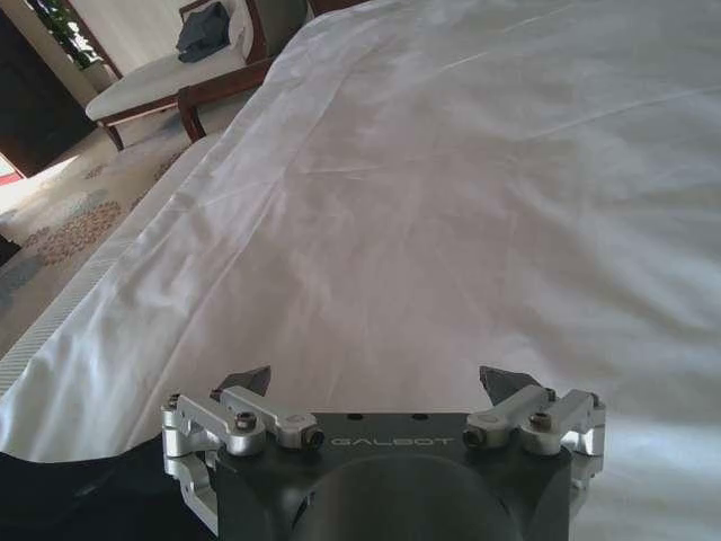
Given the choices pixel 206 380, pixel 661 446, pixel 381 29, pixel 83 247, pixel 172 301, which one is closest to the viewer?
pixel 661 446

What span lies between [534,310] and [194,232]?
50.0 cm

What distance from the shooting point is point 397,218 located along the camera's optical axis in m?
0.490

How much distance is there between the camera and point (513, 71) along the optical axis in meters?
0.628

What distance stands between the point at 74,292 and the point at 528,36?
1.092 m

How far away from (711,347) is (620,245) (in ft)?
0.344

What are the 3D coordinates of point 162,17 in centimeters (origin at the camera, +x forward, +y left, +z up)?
(338.3, 148.9, 198.6)

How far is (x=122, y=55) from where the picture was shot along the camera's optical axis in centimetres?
371.4

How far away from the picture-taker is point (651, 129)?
0.429 meters

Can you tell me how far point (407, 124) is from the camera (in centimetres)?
63.4

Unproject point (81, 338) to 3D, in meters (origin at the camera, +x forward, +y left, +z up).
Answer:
(0.553, 0.346, -0.082)

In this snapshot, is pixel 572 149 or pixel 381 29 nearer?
pixel 572 149

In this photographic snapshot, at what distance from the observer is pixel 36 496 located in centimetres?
31.0

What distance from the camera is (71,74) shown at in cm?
435.8

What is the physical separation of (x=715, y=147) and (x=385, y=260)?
1.016 ft

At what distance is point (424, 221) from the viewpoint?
0.467m

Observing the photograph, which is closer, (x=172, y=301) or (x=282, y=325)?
(x=282, y=325)

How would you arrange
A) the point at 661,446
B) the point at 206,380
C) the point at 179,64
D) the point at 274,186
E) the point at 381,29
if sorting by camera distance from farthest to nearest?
1. the point at 179,64
2. the point at 381,29
3. the point at 274,186
4. the point at 206,380
5. the point at 661,446

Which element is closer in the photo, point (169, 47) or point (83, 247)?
point (83, 247)

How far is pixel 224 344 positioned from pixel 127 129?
4.203 meters

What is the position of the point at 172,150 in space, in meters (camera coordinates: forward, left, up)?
(3.008, 1.248, 0.844)

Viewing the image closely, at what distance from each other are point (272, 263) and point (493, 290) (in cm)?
25.4

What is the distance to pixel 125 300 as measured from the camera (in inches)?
22.61
